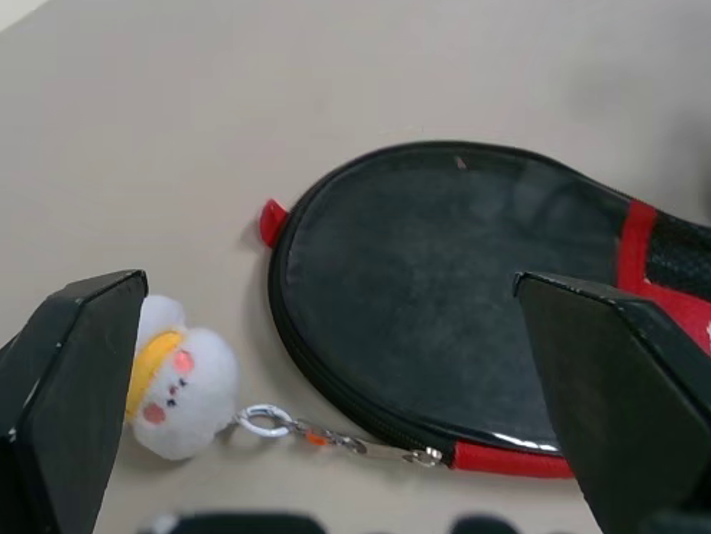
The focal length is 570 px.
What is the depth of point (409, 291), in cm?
24.3
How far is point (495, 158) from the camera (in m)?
0.29
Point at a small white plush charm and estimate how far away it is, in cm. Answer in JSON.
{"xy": [182, 395], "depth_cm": 19.5}
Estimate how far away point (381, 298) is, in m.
0.24
